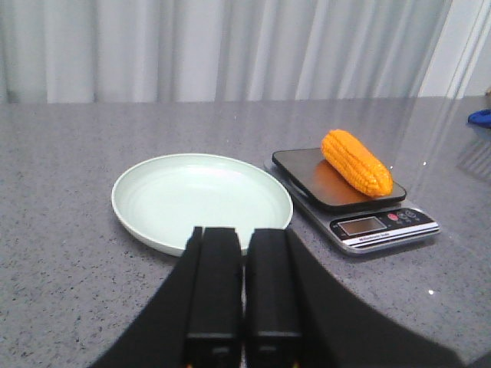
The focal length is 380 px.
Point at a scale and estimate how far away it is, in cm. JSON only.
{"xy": [364, 224], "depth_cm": 42.5}
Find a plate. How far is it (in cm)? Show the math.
Location: (169, 195)
Opposite edges: (113, 207), (291, 200)
Size in pixels = sqrt((291 - 113)**2 + (207 - 200)**2) = 178 px
True size ~ 19.5 cm
Distance from the camera = focal length * true size / size in pixels = 380 * 19.5 / 178 = 41.6 cm
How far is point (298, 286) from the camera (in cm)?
8.5
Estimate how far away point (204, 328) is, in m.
0.074
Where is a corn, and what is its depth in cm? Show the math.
Location: (345, 152)
Opposite edges: (344, 178), (370, 152)
Size in pixels = sqrt((370 - 344)**2 + (178 - 152)**2) = 37 px
True size ~ 4.7 cm
Distance from the camera = focal length * true size / size in pixels = 380 * 4.7 / 37 = 48.3 cm
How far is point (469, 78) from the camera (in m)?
1.097
